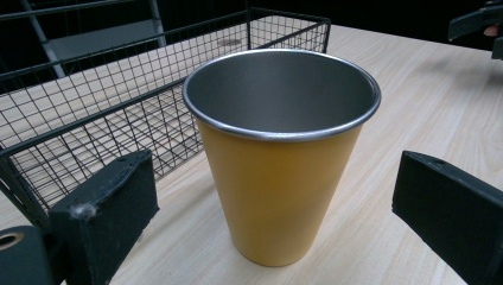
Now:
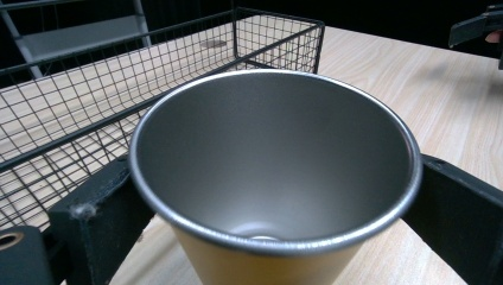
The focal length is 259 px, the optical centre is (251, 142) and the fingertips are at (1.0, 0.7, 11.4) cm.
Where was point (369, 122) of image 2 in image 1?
[353, 83]
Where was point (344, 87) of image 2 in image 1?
[336, 60]
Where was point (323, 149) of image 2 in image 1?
[320, 110]
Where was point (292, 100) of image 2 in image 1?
[295, 71]
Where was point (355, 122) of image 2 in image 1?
[343, 85]
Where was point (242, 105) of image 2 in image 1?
[256, 76]
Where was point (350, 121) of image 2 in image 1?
[340, 85]
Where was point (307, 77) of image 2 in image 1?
[309, 54]
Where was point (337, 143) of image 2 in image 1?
[330, 103]
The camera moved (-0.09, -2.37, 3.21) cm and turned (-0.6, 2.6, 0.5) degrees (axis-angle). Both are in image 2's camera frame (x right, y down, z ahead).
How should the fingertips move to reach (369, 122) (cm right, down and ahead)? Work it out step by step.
Match in image 1: (353, 83)
Lens distortion: small
With the camera's turn undone = (353, 83) rotated by (0.6, -2.6, -0.5) degrees = (339, 80)
Disparity in y = 80 - 122 = -42 px
Pixels from centre = 80 - 142 = -62 px
Depth = (focal length · move down - pixels from centre · move ahead) / disparity = (259 · (-2.37) - (-62) · 3.21) / (-42) = (-613.83 - (-199.02)) / (-42) = -414.81 / (-42) = 9.9 cm
Right of the camera = (x - centre x) · depth / focal length = (369 - 251) · 9.9 / 259 = 4.5 cm
Down from the camera = (y - centre y) · depth / focal length = (122 - 142) · 9.9 / 259 = -0.8 cm
Offset = (right, down, depth) - fingertips = (4.5, -0.8, 9.9) - (1.0, 0.7, 11.4) = (3.5, -1.5, -1.5) cm
Between the fingers? no
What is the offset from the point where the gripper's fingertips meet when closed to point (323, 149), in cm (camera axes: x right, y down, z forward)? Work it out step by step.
Match in image 1: (320, 110)
Lens distortion: small
With the camera's turn undone = (320, 110) rotated by (0.6, -2.6, -0.5) degrees = (307, 107)
Disparity in y = 107 - 149 = -42 px
Pixels from centre = 107 - 142 = -35 px
Depth = (focal length · move down - pixels from centre · move ahead) / disparity = (259 · (-2.37) - (-35) · 3.21) / (-42) = (-613.83 - (-112.35)) / (-42) = -501.48 / (-42) = 11.9 cm
Right of the camera = (x - centre x) · depth / focal length = (323 - 251) · 11.9 / 259 = 3.3 cm
Down from the camera = (y - centre y) · depth / focal length = (149 - 142) · 11.9 / 259 = 0.3 cm
Offset = (right, down, depth) - fingertips = (3.3, 0.3, 11.9) - (1.0, 0.7, 11.4) = (2.3, -0.4, 0.5) cm
Between the fingers? maybe
